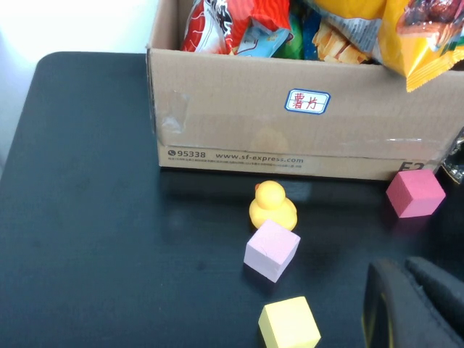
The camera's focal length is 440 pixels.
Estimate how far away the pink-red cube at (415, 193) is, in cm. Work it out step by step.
True size ≈ 5.0 cm
Edge pixels: (413, 171), (418, 216)
Apparent size = √((418 − 413)² + (216 − 171)²) = 45 px
Distance = focal length × true size ÷ apparent size = 440 × 5.0 ÷ 45 = 48.9 cm
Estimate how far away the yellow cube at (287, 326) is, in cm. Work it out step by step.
True size ≈ 4.7 cm
Edge pixels: (261, 333), (314, 320)
Apparent size = √((314 − 261)² + (333 − 320)²) = 55 px
Distance = focal length × true size ÷ apparent size = 440 × 4.7 ÷ 55 = 37.6 cm
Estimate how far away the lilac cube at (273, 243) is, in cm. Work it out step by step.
True size ≈ 4.8 cm
Edge pixels: (256, 270), (284, 228)
Apparent size = √((284 − 256)² + (270 − 228)²) = 50 px
Distance = focal length × true size ÷ apparent size = 440 × 4.8 ÷ 50 = 42.2 cm
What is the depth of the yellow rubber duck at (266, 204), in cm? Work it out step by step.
True size ≈ 4.5 cm
Edge pixels: (251, 203), (294, 206)
Apparent size = √((294 − 251)² + (206 − 203)²) = 43 px
Distance = focal length × true size ÷ apparent size = 440 × 4.5 ÷ 43 = 46.0 cm
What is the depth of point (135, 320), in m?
0.38
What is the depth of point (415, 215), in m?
0.48
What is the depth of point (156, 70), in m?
0.39
